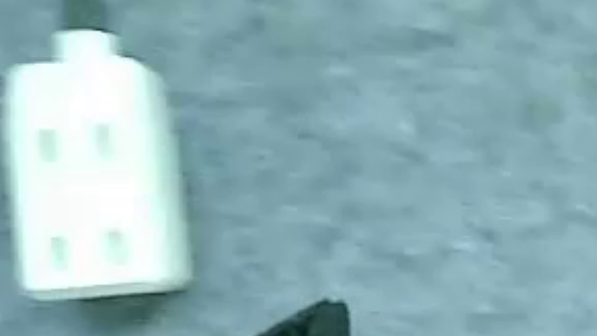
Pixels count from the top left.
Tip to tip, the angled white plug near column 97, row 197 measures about 59 mm.
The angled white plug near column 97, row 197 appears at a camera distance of 194 mm.
